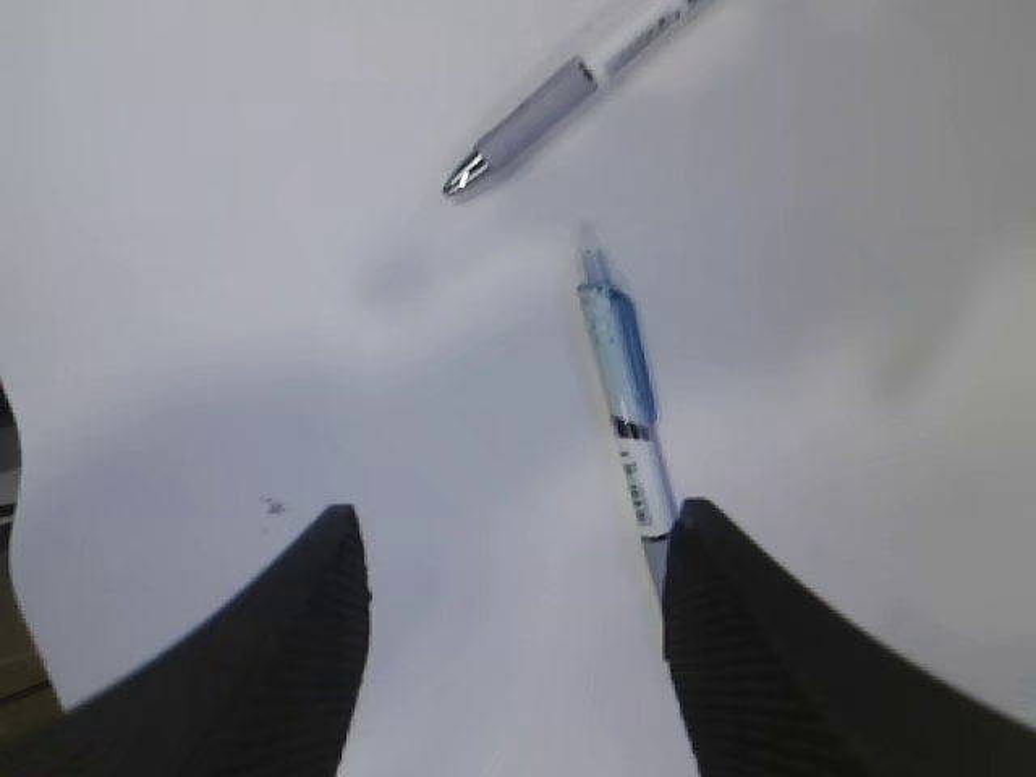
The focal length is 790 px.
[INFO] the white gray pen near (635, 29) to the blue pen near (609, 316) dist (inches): 3
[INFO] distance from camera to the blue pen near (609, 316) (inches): 10
